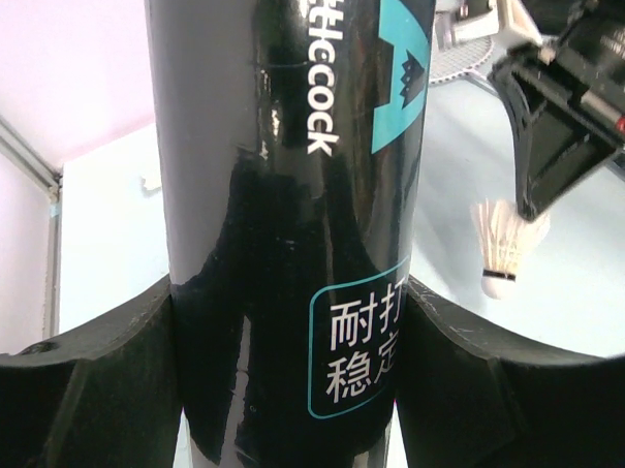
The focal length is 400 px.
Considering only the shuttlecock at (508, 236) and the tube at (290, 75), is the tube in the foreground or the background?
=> the foreground
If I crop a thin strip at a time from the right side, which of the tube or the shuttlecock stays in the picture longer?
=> the tube
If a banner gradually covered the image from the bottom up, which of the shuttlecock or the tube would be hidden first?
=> the shuttlecock
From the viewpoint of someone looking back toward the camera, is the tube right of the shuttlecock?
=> yes
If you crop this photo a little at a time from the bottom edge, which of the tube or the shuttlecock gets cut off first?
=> the shuttlecock
